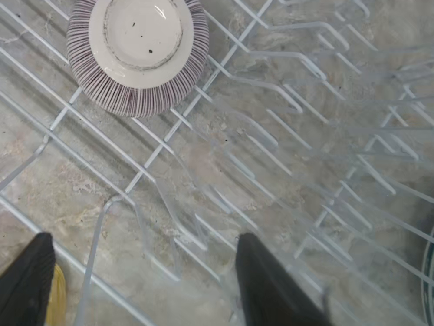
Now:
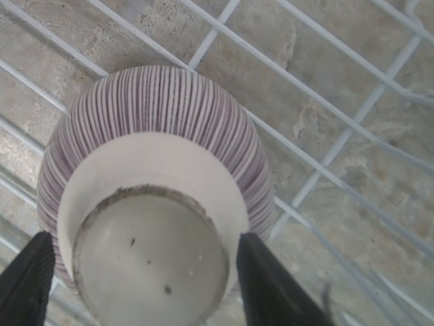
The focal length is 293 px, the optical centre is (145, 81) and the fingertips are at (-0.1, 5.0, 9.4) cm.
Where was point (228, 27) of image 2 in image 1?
out of view
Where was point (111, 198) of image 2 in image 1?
out of view
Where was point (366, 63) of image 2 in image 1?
out of view
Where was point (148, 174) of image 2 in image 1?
out of view
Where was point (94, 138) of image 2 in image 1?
out of view
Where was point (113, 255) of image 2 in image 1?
[123, 27]
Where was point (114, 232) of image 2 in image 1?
[125, 14]
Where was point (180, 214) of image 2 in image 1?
[159, 7]
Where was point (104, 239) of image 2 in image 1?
[121, 15]
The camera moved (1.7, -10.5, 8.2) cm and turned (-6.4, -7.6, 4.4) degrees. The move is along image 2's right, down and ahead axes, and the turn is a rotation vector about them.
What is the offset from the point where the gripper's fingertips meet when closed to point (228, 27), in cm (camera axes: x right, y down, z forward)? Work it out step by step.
In image 1: out of view, so can't triangulate
Depth ≈ 15.7 cm
Right of the camera ≈ 4.5 cm
Down from the camera ≈ -2.7 cm
From the fingertips = (right, down, depth) − fingertips = (4.5, -2.7, 15.7) − (-0.1, 5.0, 9.4) = (4.6, -7.7, 6.3) cm
Between the fingers? no
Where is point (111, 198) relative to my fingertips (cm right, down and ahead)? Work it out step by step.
In image 1: out of view, so can't triangulate
Depth ≈ 9.0 cm
Right of the camera ≈ -1.0 cm
Down from the camera ≈ 3.4 cm
From the fingertips = (right, down, depth) − fingertips = (-1.0, 3.4, 9.0) − (-0.1, 5.0, 9.4) = (-0.9, -1.6, -0.4) cm
Between the fingers? maybe
